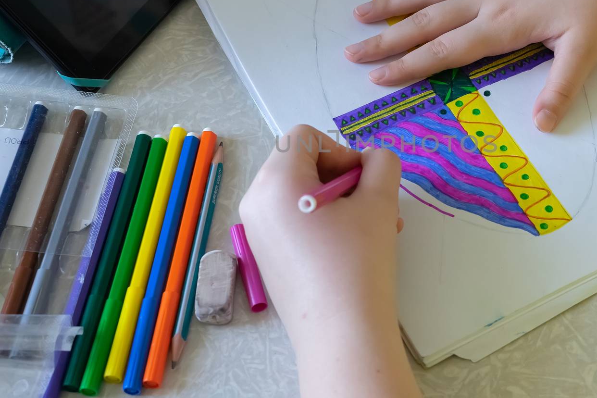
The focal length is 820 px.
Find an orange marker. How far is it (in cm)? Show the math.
Position in the image: (179, 263)
Edge pixels: (151, 385), (208, 129)
Size in pixels = sqrt((208 - 151)^2 + (385 - 129)^2) = 262 px
True size ≈ 14.7 cm
Distance from the camera = focal length * true size / size in pixels = 820 * 14.7 / 262 = 46.0 cm
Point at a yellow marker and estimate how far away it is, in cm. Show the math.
Position in the image: (143, 260)
Edge pixels: (111, 380), (180, 127)
Size in pixels = sqrt((180 - 111)^2 + (380 - 127)^2) = 262 px
True size ≈ 14.7 cm
Distance from the camera = focal length * true size / size in pixels = 820 * 14.7 / 262 = 46.0 cm
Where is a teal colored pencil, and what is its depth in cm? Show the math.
Position in the image: (197, 257)
Edge pixels: (172, 368), (220, 142)
Size in pixels = sqrt((220 - 172)^2 + (368 - 142)^2) = 231 px
True size ≈ 13.1 cm
Distance from the camera = focal length * true size / size in pixels = 820 * 13.1 / 231 = 46.5 cm
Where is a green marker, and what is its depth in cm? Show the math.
Position in the image: (106, 263)
Edge pixels: (69, 390), (145, 133)
Size in pixels = sqrt((145 - 69)^2 + (390 - 133)^2) = 268 px
True size ≈ 15.0 cm
Distance from the camera = focal length * true size / size in pixels = 820 * 15.0 / 268 = 45.9 cm
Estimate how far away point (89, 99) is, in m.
0.522
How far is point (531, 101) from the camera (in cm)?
53.4
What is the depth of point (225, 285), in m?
0.454
